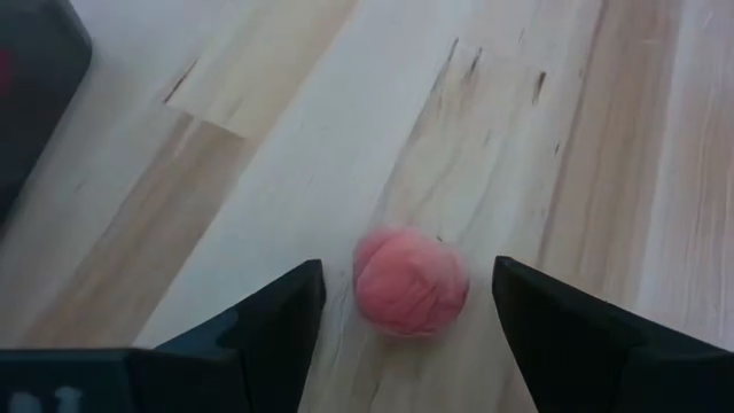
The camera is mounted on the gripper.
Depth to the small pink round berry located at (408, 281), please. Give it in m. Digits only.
0.092
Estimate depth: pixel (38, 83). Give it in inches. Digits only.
4.3
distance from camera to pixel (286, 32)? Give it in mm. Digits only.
144
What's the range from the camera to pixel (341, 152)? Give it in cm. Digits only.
12.7
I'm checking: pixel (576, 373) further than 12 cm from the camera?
Nope
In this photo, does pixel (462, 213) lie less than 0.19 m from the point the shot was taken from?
Yep
